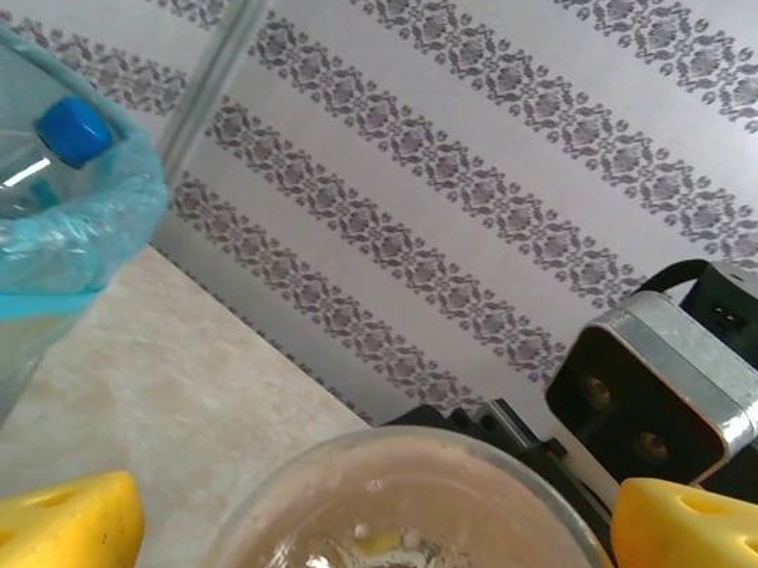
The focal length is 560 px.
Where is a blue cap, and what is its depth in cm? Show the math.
Position in the image: (75, 131)
Opposite edges: (52, 106), (97, 156)
Apparent span = sqrt((97 - 52)^2 + (156 - 106)^2) = 67 px
Physical span ≈ 3.3 cm
Distance = focal length * physical span / apparent span = 560 * 3.3 / 67 = 27.6 cm
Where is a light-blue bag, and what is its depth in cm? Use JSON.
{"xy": [14, 281], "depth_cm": 16.8}
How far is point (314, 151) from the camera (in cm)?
79.1
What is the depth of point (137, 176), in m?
0.255
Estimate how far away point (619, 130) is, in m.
0.679
